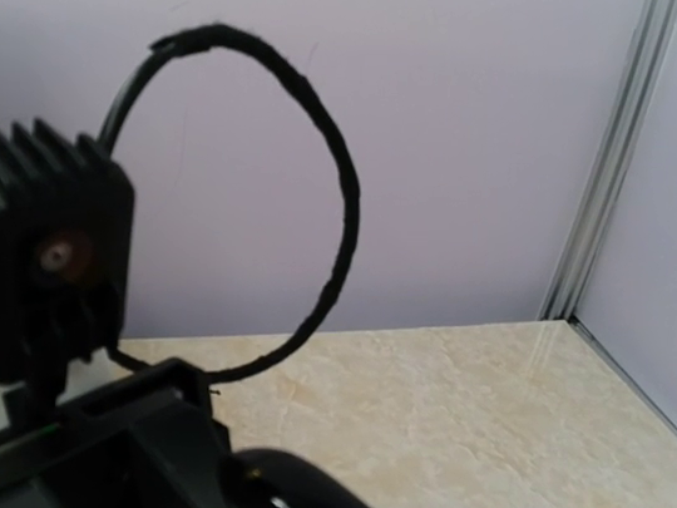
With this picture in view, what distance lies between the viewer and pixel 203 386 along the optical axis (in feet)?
0.622

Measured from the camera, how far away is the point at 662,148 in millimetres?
725

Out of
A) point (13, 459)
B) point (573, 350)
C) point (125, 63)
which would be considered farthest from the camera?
point (573, 350)

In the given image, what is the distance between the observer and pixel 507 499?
0.535 m

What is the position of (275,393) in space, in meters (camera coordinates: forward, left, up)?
(0.609, 0.061, -0.134)

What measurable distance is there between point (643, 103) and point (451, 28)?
0.284 metres

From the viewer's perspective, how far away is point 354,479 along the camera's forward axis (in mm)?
528

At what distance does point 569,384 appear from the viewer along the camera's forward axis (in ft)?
2.317

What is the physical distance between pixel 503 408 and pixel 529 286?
26.9 cm

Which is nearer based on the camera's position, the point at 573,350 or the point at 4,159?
the point at 4,159

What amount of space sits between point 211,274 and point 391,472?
0.294 meters

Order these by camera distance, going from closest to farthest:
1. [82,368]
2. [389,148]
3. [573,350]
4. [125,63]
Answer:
[82,368] < [125,63] < [389,148] < [573,350]

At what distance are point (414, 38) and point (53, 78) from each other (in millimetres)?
355

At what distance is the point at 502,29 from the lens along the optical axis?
660mm

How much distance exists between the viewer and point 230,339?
2.212ft

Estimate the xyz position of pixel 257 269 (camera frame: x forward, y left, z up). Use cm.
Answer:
(71.1, 9.0, -1.7)

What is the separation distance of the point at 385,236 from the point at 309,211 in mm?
104

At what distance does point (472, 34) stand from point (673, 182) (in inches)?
11.89

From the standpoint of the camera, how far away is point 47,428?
153mm

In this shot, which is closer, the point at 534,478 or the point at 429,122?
the point at 534,478

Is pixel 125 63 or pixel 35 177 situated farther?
pixel 125 63

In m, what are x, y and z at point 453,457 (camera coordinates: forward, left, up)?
(0.573, -0.106, -0.187)

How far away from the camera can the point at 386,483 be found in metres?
0.530
